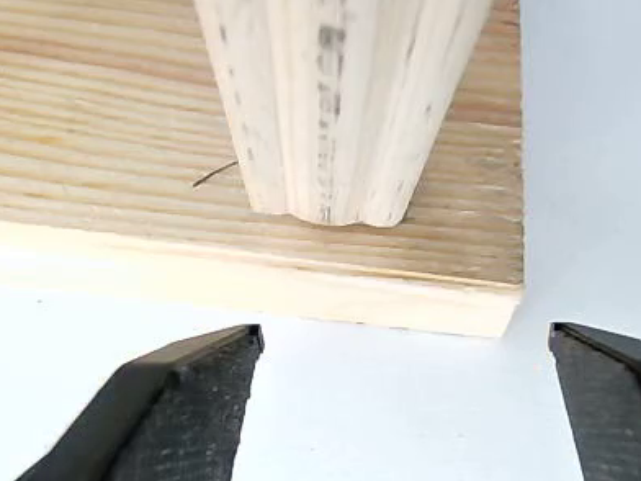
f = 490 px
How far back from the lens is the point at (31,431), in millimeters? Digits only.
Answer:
132
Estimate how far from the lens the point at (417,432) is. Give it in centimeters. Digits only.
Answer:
12.4
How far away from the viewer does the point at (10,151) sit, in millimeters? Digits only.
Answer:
151
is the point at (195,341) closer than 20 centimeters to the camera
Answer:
yes
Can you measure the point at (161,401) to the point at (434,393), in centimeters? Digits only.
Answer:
8.4
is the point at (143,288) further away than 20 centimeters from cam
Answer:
no
